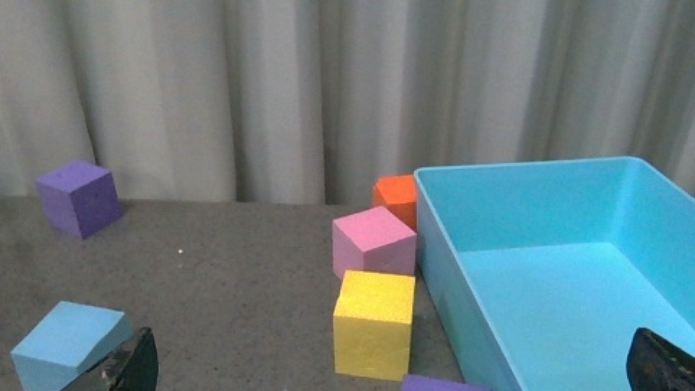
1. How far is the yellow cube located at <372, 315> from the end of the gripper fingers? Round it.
0.33 metres
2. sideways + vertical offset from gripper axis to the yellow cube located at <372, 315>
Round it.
0.02 metres right / 0.21 metres down
